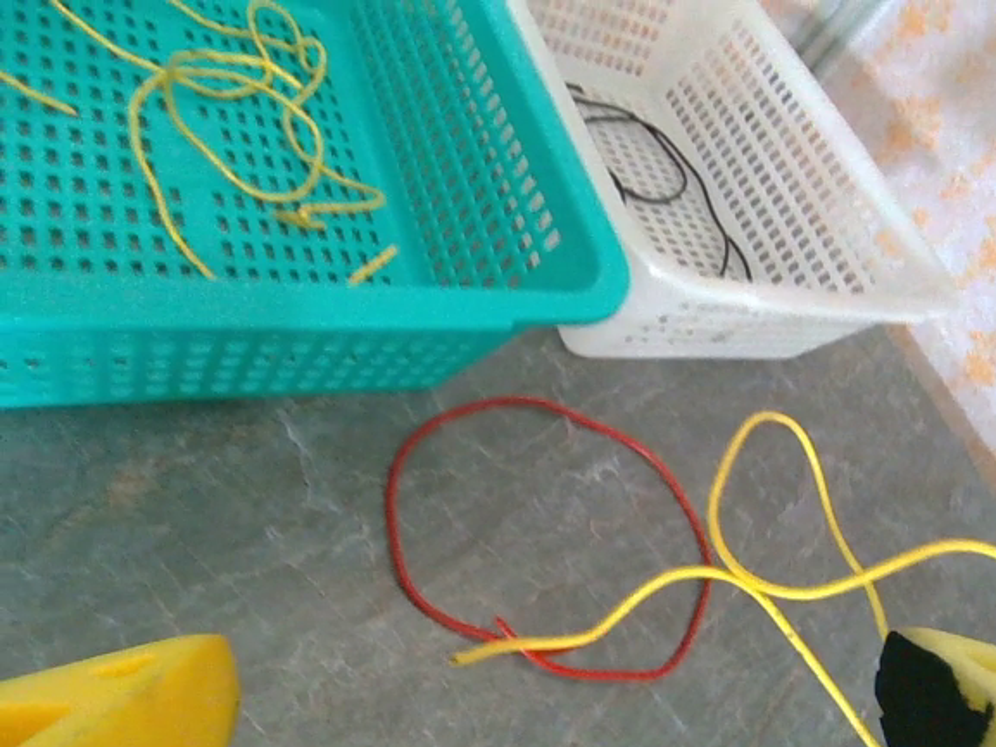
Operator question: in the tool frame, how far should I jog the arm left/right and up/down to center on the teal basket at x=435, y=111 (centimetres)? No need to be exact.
Left: 6 cm and up: 6 cm
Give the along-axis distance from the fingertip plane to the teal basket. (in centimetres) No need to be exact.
About 31 cm
